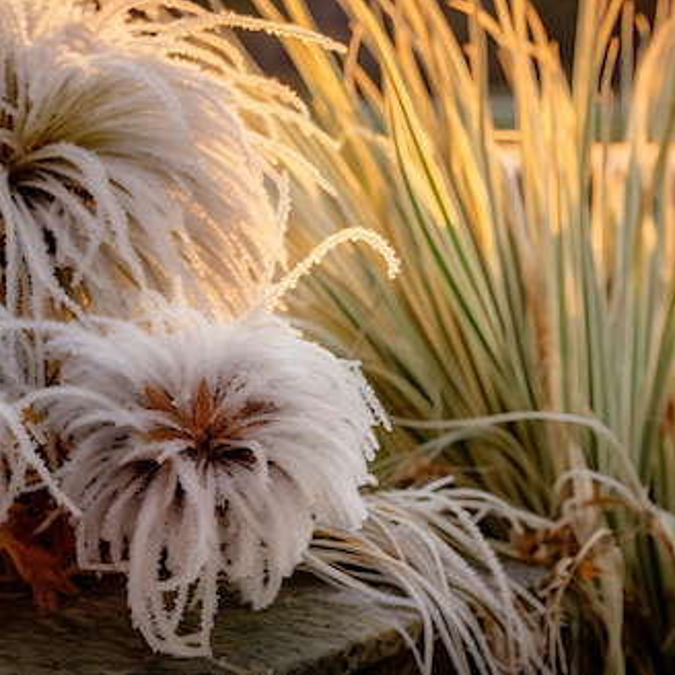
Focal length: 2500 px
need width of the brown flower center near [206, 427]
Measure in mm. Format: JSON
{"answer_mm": 31}
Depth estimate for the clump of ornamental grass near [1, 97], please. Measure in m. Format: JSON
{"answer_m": 0.816}
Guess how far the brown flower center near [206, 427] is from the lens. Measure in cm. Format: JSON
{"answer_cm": 76.5}
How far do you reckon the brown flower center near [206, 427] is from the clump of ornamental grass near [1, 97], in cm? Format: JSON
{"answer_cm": 13.4}
